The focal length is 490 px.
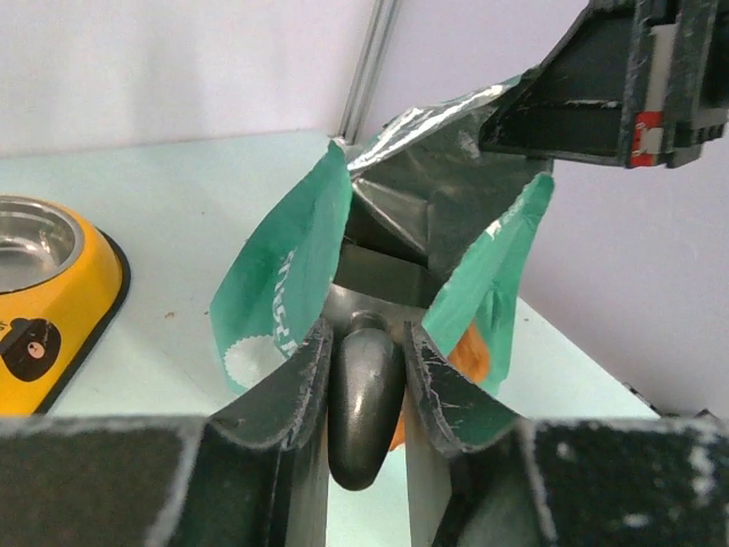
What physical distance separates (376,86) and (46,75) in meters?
0.510

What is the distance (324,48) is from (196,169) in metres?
0.295

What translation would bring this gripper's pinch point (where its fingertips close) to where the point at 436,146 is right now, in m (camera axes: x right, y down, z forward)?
(0.032, -0.080, 0.086)

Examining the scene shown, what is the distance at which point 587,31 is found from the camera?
0.204 meters

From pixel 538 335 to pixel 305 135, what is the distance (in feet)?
1.710

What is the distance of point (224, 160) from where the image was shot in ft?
2.408

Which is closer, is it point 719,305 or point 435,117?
point 435,117

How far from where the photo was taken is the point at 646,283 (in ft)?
2.059

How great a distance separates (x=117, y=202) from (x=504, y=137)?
50.8cm

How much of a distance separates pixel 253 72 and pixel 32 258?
1.359ft

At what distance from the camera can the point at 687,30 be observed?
16.4 centimetres

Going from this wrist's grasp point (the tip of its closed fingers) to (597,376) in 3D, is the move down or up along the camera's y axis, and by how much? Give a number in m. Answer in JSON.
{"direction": "down", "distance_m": 0.111}

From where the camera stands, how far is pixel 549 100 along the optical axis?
225 millimetres

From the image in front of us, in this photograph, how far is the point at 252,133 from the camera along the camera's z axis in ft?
2.662

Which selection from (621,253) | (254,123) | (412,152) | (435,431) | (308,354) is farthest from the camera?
(254,123)

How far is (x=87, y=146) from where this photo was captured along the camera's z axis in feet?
2.131

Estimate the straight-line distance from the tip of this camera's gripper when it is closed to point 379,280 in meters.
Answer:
0.052

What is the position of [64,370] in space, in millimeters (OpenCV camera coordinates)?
(-248, 81, 411)

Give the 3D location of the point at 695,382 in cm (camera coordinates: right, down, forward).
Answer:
(42.7, 14.0, 61.4)

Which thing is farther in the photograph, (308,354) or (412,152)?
(412,152)

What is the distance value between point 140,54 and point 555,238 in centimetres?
60.9

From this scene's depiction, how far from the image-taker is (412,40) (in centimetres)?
79.9

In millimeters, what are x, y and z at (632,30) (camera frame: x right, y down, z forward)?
(101, -92, 180)

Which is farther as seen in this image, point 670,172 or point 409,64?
point 409,64

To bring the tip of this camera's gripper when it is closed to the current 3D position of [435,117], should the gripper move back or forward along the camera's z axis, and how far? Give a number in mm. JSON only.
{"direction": "forward", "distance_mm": 83}

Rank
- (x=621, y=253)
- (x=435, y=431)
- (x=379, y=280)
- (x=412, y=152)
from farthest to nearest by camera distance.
(x=621, y=253) > (x=412, y=152) > (x=379, y=280) > (x=435, y=431)

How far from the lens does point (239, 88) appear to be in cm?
74.2
